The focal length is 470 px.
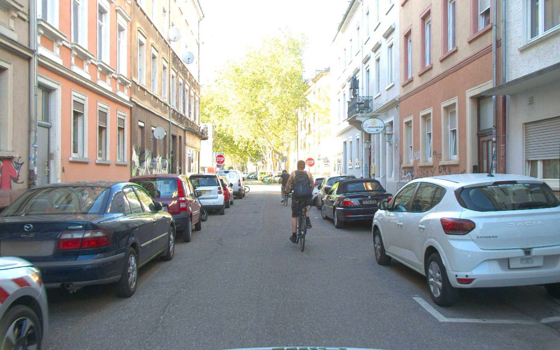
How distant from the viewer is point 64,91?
45.6ft

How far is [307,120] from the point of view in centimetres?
7781

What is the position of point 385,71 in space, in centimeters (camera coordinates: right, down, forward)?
(505, -478, 2352)

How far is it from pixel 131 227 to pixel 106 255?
805mm

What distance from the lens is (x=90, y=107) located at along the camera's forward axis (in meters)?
15.9

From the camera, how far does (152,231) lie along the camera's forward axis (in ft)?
23.1

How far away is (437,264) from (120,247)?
12.7 ft

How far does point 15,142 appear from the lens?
11180 millimetres

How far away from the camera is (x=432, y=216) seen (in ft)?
19.8

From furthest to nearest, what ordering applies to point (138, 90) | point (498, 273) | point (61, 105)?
point (138, 90), point (61, 105), point (498, 273)

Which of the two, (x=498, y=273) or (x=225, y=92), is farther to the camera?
(x=225, y=92)

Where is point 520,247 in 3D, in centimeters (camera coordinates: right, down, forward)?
(264, 80, 526)

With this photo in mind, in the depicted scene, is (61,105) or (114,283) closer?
(114,283)

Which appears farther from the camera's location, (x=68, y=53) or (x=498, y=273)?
(x=68, y=53)

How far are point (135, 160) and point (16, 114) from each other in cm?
997

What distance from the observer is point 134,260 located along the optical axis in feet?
20.1

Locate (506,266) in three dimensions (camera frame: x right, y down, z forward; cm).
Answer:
(246, 99, 522)

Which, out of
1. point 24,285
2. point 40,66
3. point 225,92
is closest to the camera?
point 24,285

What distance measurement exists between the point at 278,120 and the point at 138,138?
48659 millimetres

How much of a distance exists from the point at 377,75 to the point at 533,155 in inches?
624

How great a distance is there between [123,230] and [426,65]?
1526 cm

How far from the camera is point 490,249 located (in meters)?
5.24

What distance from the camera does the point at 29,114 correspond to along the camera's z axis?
38.8ft
